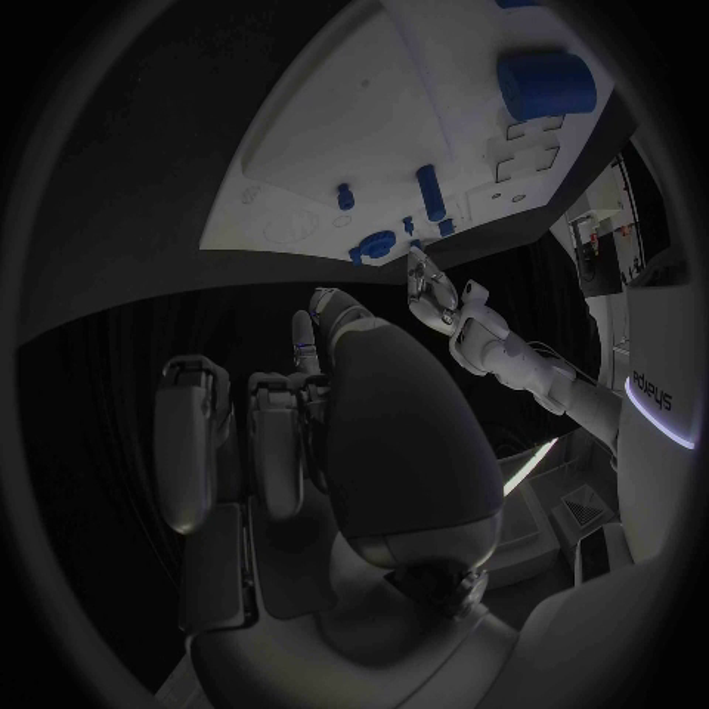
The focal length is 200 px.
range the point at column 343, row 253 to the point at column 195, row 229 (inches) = 9.1
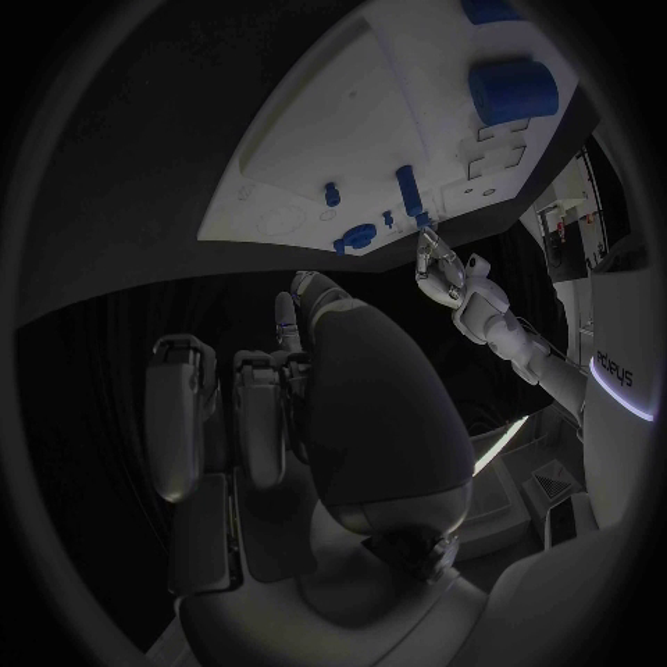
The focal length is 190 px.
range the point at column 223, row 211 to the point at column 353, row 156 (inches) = 5.1
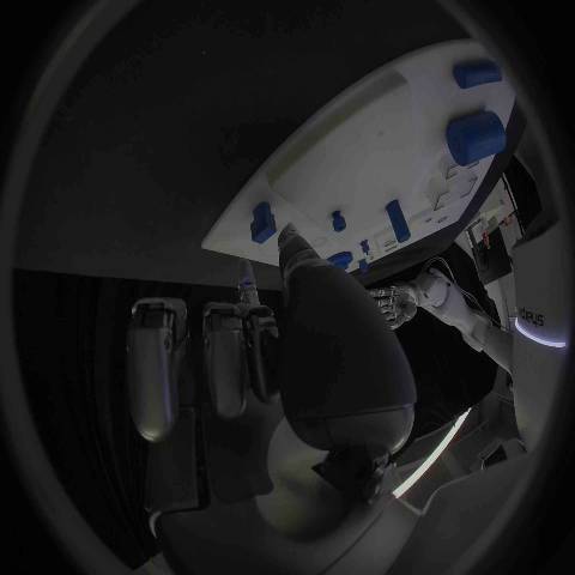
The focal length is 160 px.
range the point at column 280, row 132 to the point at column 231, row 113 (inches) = 1.4
